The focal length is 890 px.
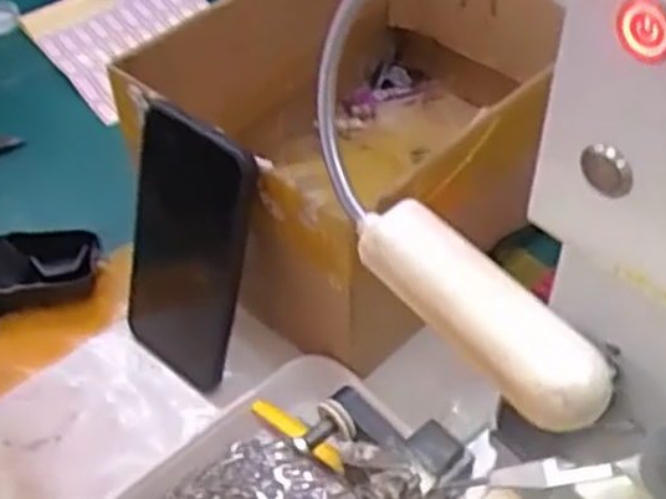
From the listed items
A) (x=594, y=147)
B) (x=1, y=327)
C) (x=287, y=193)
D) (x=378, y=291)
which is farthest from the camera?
(x=1, y=327)

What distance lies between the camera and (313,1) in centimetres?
56.8

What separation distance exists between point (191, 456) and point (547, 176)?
10.24 inches

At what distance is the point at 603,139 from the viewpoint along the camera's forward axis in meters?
0.303

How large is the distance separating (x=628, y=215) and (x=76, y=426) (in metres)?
0.343

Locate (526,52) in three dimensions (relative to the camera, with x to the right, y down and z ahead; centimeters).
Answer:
(14.5, -14.8, 66.9)

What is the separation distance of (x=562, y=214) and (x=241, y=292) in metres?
0.263

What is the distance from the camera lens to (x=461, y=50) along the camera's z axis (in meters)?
0.681

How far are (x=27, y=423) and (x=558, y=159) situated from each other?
34.9 centimetres

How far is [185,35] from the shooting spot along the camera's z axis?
0.580 metres

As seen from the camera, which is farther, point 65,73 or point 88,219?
point 65,73

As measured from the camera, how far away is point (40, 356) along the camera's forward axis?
54.6 cm

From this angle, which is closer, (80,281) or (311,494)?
(311,494)

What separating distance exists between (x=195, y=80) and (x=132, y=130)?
11.7cm

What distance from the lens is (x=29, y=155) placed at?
26.15 inches

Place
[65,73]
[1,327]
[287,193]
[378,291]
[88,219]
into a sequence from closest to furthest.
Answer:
[287,193] < [378,291] < [1,327] < [88,219] < [65,73]

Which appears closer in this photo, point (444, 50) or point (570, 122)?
point (570, 122)

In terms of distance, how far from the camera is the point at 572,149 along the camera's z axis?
1.032 ft

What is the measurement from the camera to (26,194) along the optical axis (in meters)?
0.635

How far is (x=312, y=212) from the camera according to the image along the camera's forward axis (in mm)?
433

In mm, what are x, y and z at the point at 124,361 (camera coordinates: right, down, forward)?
(-128, 69, 547)

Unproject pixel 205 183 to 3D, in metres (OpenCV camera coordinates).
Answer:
(-0.067, -0.035, 0.468)
